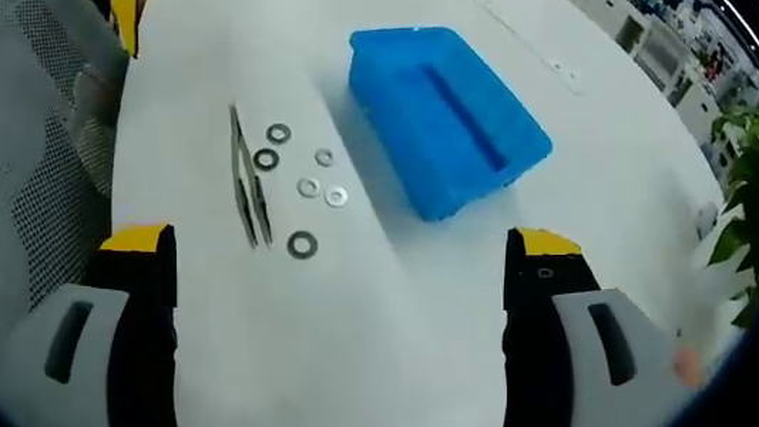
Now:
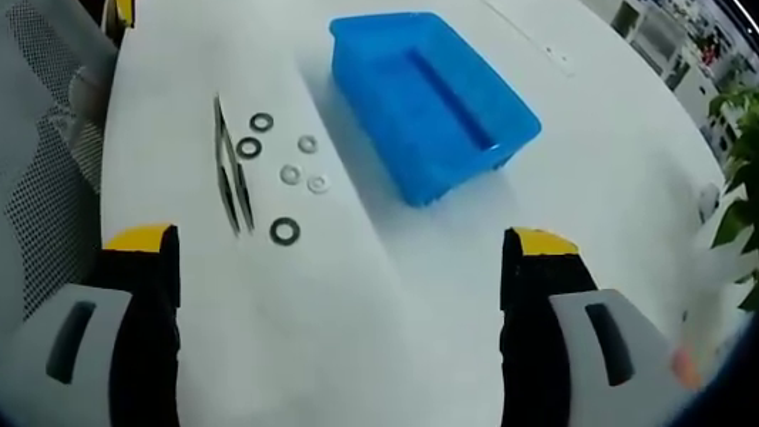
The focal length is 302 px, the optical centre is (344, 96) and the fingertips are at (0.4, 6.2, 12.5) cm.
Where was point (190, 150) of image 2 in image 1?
[205, 159]
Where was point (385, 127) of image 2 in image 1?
[401, 142]
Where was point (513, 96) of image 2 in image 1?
[528, 116]
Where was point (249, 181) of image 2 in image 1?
[266, 193]
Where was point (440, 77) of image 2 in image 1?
[455, 94]
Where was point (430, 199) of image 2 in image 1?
[444, 215]
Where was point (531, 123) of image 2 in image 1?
[543, 142]
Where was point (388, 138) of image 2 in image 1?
[404, 153]
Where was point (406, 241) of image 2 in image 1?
[420, 255]
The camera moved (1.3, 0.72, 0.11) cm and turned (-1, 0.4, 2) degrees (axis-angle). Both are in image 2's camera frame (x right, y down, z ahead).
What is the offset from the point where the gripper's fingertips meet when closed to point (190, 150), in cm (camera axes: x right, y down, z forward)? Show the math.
Same point in image 1: (205, 159)
Lens distortion: too large to triangulate
Depth: about 20.6 cm
Right of the camera: about -11.7 cm
Down from the camera: about 4.1 cm
Offset = (right, down, depth) - fingertips = (-11.7, 4.1, 20.6) - (0.4, 6.2, 12.5) = (-12.1, -2.1, 8.1) cm
Would the fingertips close on that exact spot? no
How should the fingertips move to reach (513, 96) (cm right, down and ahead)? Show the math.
Same point in image 1: (528, 116)
Lens distortion: too large to triangulate
Depth: about 22.7 cm
Right of the camera: about 14.3 cm
Down from the camera: about -0.1 cm
Offset = (right, down, depth) - fingertips = (14.3, -0.1, 22.7) - (0.4, 6.2, 12.5) = (13.9, -6.3, 10.2) cm
Would the fingertips close on that exact spot? no
